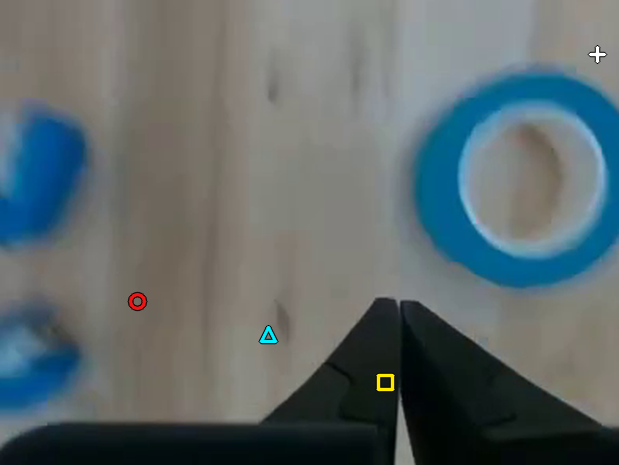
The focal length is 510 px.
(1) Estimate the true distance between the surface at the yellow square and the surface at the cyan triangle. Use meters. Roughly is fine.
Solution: The distance from the surface at the yellow square to the surface at the cyan triangle is 0.11m.
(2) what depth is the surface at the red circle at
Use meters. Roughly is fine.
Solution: The distance between the camera and the surface at the red circle comes out to 0.17m.
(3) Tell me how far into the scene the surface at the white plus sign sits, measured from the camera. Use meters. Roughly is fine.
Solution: From where the picture was taken, the surface at the white plus sign is about 0.16m away.
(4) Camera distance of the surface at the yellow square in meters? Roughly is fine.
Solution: The camera is separated from the surface at the yellow square by 0.07m.
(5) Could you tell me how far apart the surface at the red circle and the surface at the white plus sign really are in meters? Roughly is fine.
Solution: The vector from the surface at the red circle to the surface at the white plus sign has a length of 0.17m.
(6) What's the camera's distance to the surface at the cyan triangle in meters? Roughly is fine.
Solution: Measured from the camera, the surface at the cyan triangle is 0.17m away.
